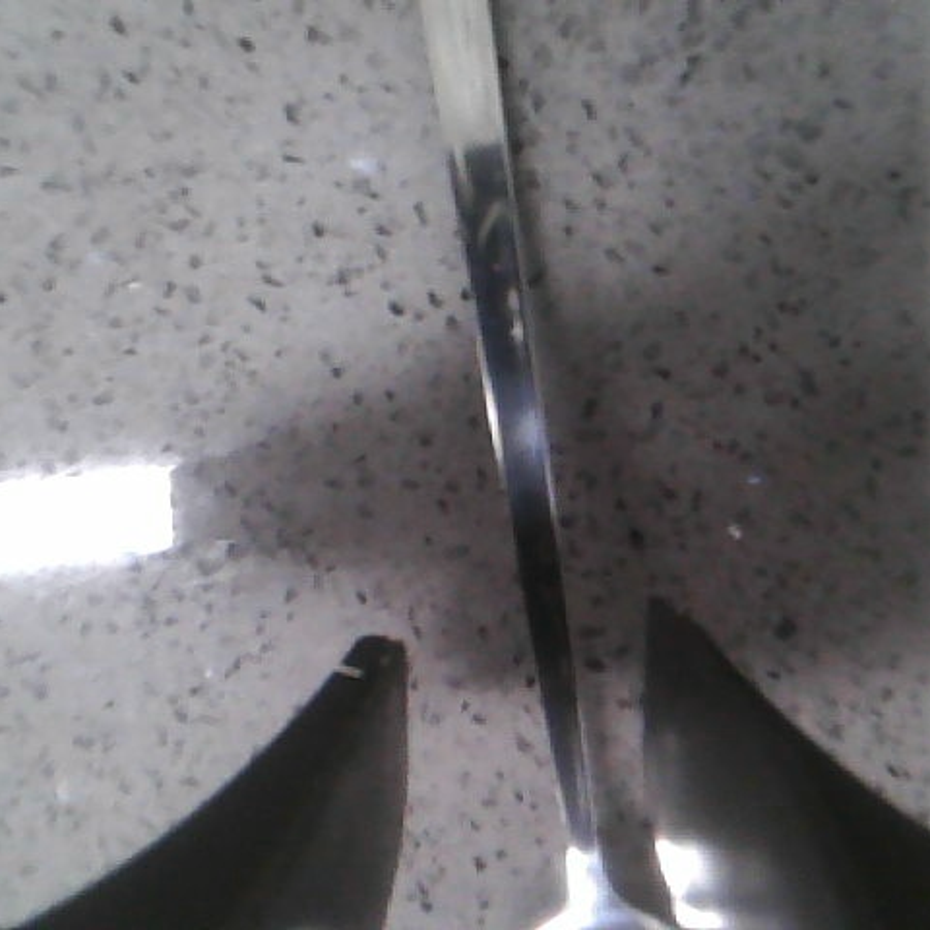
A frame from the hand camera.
The separation between the fingertips and the spoon near (x=452, y=66) measures 8 cm.
